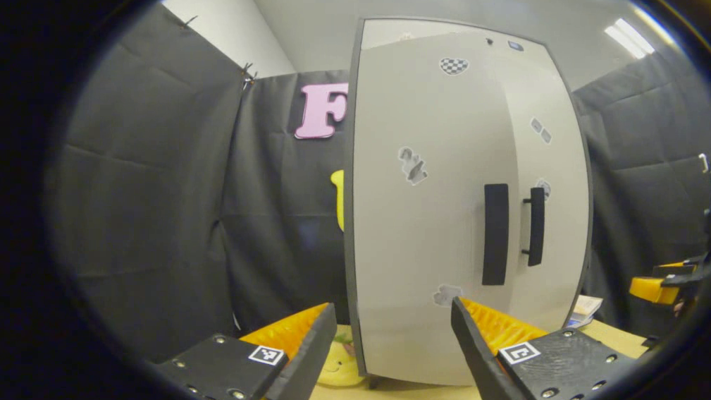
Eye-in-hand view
Depth-wise, pixel (289, 81) exceeds pixel (499, 88) by 76 cm.
Depth-wise, pixel (207, 245) exceeds pixel (554, 161) by 44 cm.
The camera is separated from the grey shoe cabinet at (428, 217) by 32 cm.
From the lens, pixel (390, 344) is about 35 cm away.
Pixel (444, 114) appears at a camera distance of 31 cm.
The distance from the camera to pixel (399, 326) is 34 cm.
